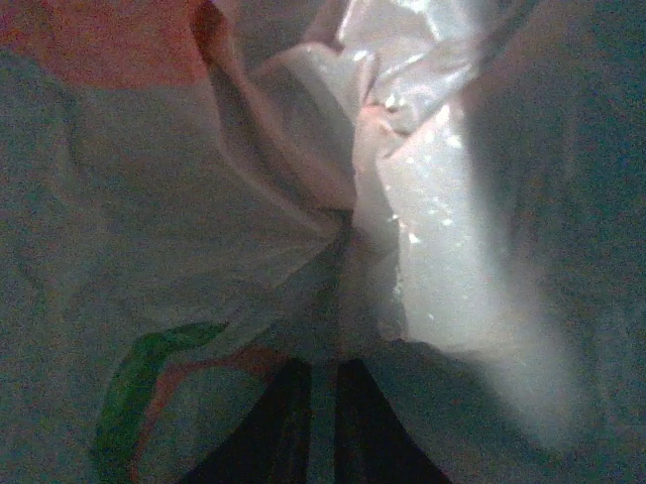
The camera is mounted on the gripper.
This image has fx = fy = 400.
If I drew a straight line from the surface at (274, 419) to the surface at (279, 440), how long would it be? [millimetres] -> 4 mm
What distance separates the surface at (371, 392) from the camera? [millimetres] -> 75 mm
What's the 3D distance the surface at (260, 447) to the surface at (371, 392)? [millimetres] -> 25 mm
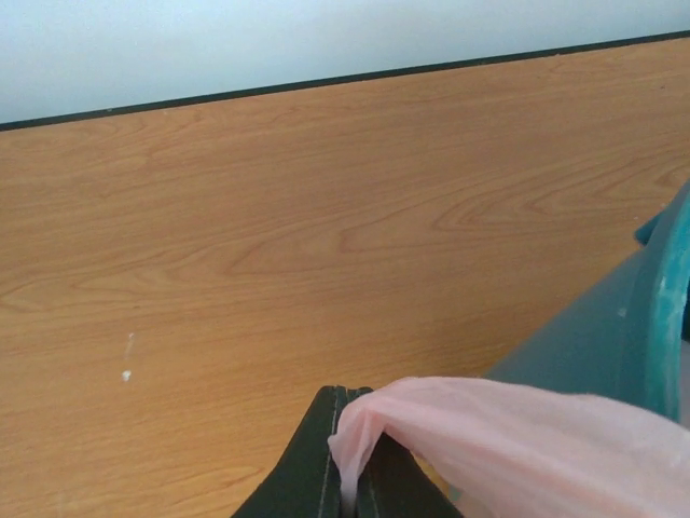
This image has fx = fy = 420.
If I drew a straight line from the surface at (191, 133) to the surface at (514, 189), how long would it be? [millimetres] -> 341 mm
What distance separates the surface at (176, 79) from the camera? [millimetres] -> 464 mm
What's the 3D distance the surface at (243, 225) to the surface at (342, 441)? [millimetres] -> 351 mm
